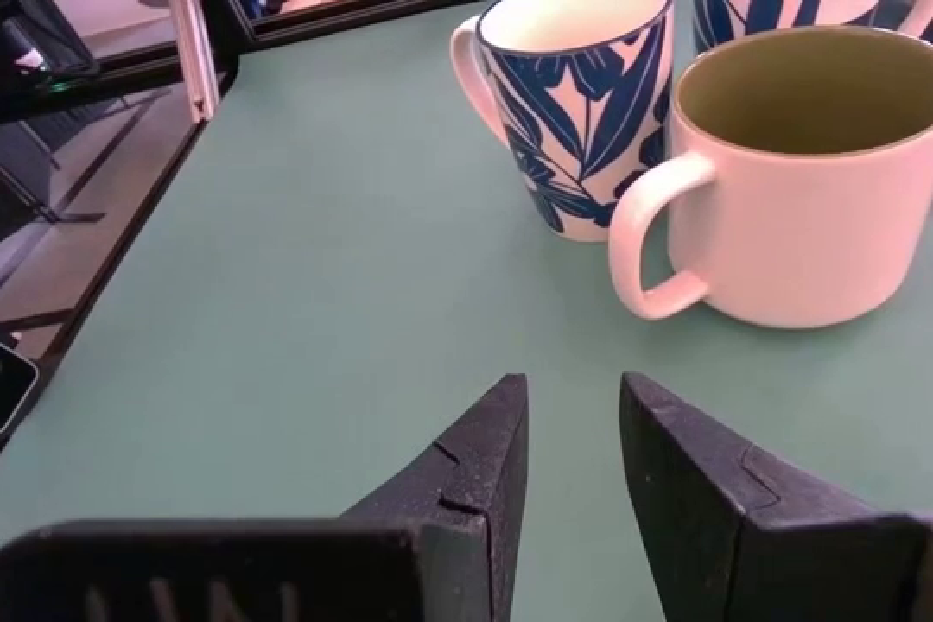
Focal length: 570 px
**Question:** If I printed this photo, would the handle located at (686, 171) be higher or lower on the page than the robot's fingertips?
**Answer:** Higher

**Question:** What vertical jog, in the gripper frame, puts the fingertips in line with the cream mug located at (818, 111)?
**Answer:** Up by 5 cm

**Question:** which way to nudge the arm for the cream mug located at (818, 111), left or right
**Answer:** Right

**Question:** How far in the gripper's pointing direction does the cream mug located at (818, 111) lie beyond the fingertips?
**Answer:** 16 cm

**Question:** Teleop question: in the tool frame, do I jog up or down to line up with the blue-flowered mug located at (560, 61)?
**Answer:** Up

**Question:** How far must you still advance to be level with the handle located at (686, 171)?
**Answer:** 10 cm

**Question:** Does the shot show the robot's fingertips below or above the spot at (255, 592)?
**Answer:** Above

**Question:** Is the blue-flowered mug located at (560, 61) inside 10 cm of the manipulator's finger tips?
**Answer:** Nope

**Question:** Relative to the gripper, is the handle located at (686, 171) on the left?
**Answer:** Nope

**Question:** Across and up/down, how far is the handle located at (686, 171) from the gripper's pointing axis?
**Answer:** Right by 4 cm; up by 3 cm

